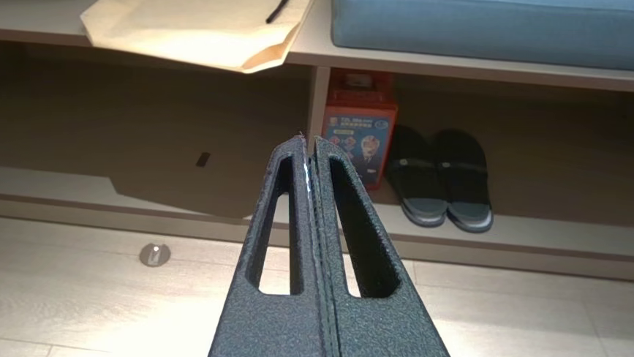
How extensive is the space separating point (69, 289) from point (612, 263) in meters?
1.00

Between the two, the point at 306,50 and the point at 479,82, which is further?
the point at 479,82

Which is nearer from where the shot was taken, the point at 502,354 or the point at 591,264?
the point at 502,354

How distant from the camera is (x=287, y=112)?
1.13 metres

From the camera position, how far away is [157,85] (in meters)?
1.16

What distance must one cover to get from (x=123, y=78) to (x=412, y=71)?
801 mm

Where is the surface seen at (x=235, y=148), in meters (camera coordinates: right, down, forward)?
(-0.178, -0.065, 1.026)

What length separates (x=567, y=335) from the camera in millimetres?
879

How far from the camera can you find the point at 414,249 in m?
0.94

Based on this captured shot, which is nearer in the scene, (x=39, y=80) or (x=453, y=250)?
(x=453, y=250)

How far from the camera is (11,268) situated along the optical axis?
2.718ft

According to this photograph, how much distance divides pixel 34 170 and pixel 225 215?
1.366 feet

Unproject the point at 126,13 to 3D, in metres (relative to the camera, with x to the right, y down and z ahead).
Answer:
(-0.276, -0.240, 0.662)

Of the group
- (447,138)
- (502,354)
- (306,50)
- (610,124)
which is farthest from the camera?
(610,124)

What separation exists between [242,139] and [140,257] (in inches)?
13.20

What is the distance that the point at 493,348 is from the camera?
0.84m

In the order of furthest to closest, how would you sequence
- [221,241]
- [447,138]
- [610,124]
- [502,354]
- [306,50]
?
[610,124], [447,138], [221,241], [502,354], [306,50]

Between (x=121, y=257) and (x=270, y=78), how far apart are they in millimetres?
589

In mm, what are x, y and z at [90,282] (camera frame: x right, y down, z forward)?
(-414, 191, 832)

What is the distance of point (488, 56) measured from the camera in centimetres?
68.5

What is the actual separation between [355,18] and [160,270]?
0.57 m

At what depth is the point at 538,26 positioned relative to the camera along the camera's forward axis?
658mm

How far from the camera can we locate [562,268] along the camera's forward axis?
0.96 meters
